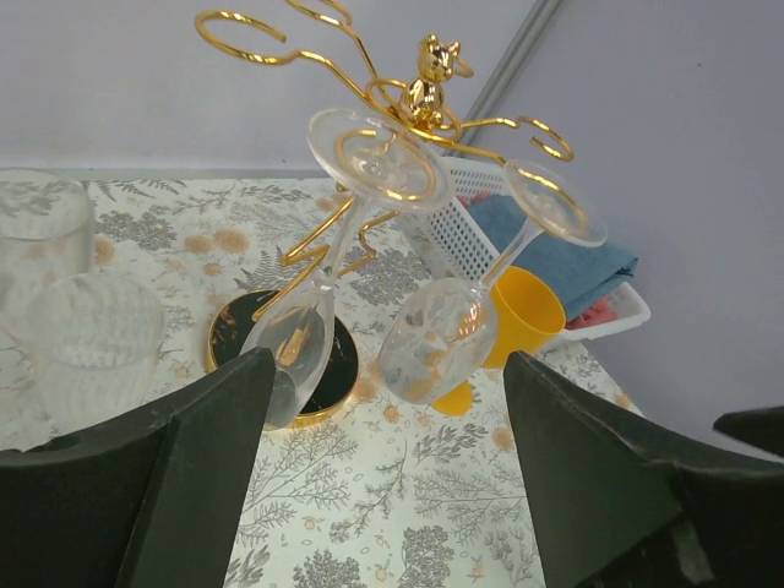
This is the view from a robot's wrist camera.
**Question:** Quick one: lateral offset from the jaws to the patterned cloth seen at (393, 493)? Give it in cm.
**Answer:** Right 0.3 cm.

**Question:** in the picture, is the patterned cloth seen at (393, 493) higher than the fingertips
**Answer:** No.

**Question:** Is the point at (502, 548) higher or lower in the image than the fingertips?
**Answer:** Lower.

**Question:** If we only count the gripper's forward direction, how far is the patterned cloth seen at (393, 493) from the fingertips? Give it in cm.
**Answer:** 6.5 cm.

